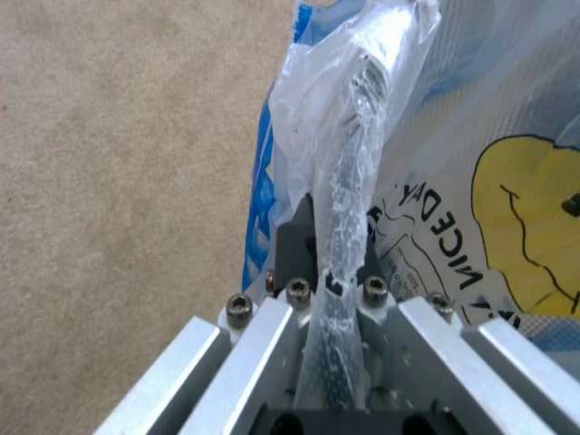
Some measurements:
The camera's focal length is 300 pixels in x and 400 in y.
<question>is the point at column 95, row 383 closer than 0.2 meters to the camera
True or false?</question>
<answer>False</answer>
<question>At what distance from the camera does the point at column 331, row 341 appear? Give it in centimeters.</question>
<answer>Roughly 9.4 centimeters</answer>
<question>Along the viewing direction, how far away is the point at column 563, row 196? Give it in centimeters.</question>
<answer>Roughly 17.6 centimeters</answer>
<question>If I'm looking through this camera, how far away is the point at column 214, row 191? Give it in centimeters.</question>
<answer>Roughly 47.6 centimeters</answer>
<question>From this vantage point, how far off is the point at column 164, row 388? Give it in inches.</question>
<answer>Roughly 2.7 inches</answer>
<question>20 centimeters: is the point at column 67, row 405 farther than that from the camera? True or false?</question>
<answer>True</answer>
